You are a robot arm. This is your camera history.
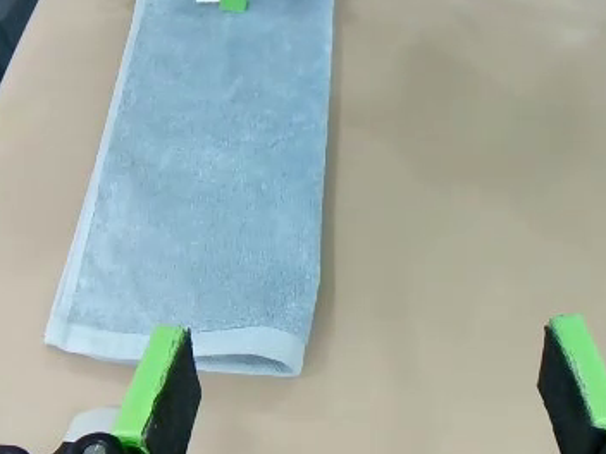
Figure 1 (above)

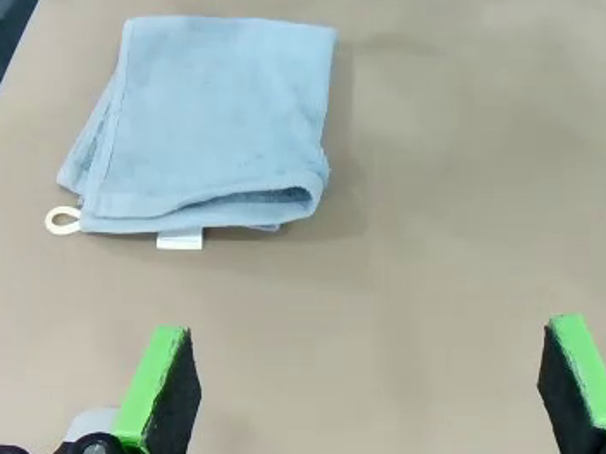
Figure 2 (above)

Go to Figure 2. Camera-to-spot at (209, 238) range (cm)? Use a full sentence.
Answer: The spot at (209, 238) lies at roughly 41.4 cm from the camera.
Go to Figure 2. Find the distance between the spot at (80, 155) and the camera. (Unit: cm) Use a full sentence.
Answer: The distance between the lens and the spot at (80, 155) is 44.7 cm.
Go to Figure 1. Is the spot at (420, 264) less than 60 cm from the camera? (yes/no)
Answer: yes
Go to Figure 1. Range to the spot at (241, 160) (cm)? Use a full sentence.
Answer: From the lens, the spot at (241, 160) is about 43.6 cm away.
